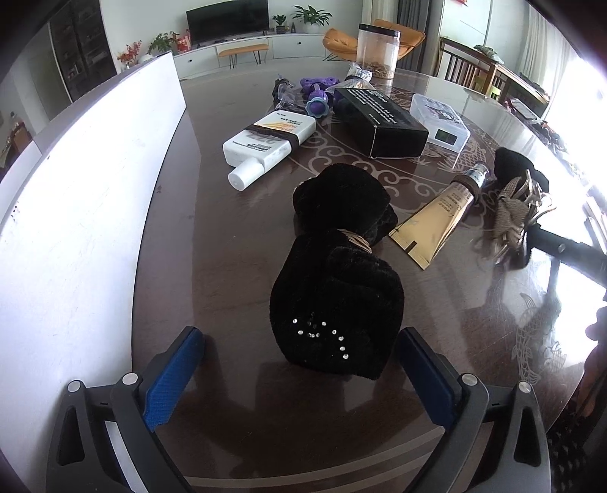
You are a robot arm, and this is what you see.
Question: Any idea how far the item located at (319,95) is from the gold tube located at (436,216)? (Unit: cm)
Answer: 18.8

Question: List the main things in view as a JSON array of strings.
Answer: ["table", "black velvety item with shiny studs", "white bottle", "black box", "gold tube", "clear jar", "small white and clear box", "purple items", "television", "potted plants", "orange chair", "gripper jaws"]

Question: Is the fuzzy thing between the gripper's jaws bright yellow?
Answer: No, the fuzzy thing between the jaws is black.

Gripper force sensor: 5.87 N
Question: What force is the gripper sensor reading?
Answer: 5.87 N

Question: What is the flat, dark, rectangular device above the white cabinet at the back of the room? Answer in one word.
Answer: Television

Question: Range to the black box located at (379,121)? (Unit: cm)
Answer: 15.6

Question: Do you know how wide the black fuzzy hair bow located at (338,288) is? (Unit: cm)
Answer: 5.0

